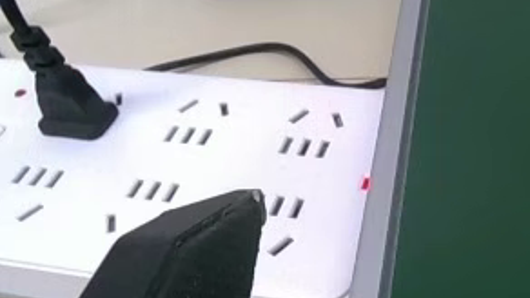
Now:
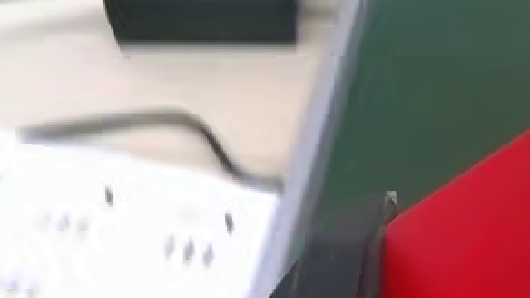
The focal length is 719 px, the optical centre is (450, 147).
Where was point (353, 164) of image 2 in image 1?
[454, 36]
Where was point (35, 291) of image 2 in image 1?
[173, 191]
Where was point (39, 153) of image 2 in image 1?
[157, 78]
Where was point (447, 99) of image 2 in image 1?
out of view
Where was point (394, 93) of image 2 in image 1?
out of view
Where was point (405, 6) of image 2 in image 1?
out of view
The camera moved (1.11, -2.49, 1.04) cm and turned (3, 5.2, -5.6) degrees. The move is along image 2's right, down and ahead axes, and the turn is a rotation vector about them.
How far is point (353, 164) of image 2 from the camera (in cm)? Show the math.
Same point in image 1: (454, 36)
Lens distortion: small
With the camera's turn undone = (454, 36) rotated by (-3, -5.2, 5.6) degrees = (398, 72)
Parallax in y = 72 - 164 = -92 px
Pixels from centre = 72 - 147 = -75 px
Depth = (focal length * move down - pixels from centre * move ahead) / parallax = (719 * (-2.49) - (-75) * 1.04) / (-92) = (-1790.31 - (-78)) / (-92) = -1712.31 / (-92) = 18.6 cm
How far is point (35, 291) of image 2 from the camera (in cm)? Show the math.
Same point in image 1: (173, 191)
Lens distortion: too large to triangulate
Depth by eye: about 19.8 cm
